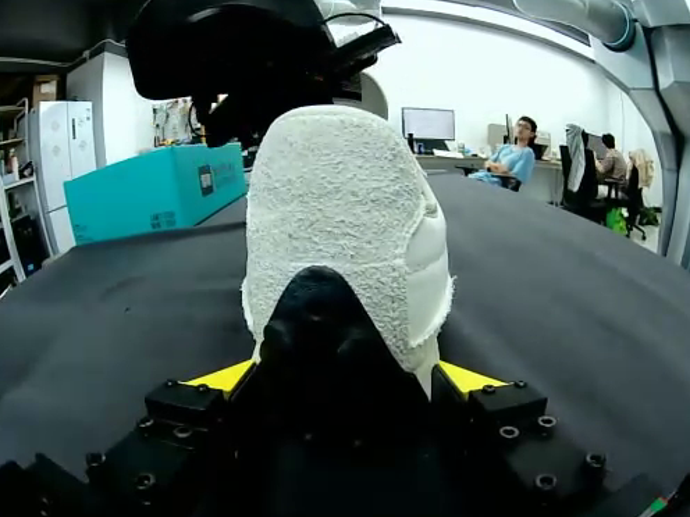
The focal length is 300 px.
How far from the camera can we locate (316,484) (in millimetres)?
77

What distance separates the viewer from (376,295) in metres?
0.087

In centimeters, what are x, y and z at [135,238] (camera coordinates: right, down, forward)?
(-35.8, -3.3, 41.0)

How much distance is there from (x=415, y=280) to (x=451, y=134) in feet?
11.002

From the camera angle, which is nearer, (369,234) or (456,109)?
(369,234)

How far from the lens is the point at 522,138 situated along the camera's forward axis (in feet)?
6.671

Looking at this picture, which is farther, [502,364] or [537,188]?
[537,188]

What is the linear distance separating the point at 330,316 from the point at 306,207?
0.034 m

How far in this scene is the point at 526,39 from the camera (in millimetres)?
2480

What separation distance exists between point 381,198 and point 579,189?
2.946 m

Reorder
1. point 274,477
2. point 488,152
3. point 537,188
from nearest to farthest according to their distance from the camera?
point 274,477
point 488,152
point 537,188

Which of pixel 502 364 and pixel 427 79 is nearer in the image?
pixel 502 364

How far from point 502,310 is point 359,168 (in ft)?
0.486

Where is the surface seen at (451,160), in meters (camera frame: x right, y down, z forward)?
(0.975, -0.898, 2.468)

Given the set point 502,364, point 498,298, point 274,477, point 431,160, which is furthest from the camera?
point 431,160

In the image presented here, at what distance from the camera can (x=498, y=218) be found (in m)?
0.380

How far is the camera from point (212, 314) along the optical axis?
193mm

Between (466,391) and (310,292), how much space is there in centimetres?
5.7

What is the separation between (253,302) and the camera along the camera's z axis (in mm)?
97

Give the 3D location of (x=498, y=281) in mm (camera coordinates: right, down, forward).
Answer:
(123, 19, 212)

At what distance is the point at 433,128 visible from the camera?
2.884 meters

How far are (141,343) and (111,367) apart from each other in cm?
2.9

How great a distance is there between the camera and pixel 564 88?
2.683 m
